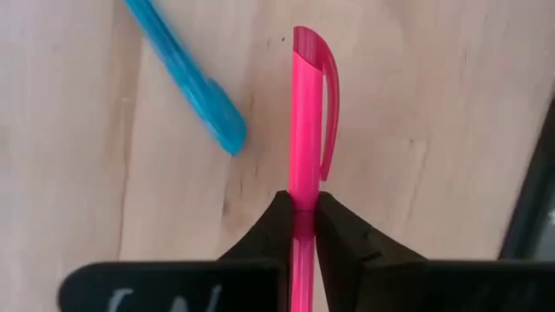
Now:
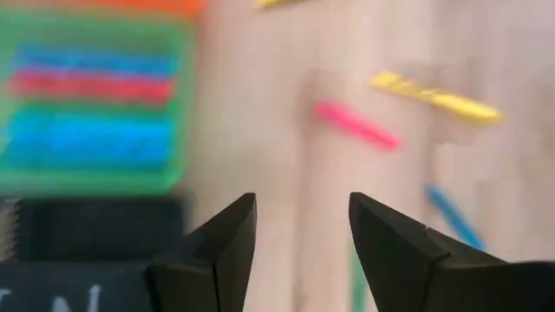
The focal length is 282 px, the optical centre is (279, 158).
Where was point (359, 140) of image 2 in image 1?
out of view
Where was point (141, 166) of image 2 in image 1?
out of view
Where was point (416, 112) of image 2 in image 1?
out of view
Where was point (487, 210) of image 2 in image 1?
[275, 59]
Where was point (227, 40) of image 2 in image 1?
out of view
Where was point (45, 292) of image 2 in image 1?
on the gripper
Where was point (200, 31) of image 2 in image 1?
out of view
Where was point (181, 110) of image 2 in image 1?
out of view
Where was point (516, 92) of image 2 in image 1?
out of view
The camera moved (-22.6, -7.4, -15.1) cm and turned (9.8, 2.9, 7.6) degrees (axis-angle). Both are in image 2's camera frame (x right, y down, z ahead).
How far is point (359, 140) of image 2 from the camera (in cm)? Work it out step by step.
In image 1: out of view, so can't triangulate
Depth: about 26.4 cm
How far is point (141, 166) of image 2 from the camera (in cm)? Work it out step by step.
In image 1: out of view, so can't triangulate
Depth: about 22.1 cm
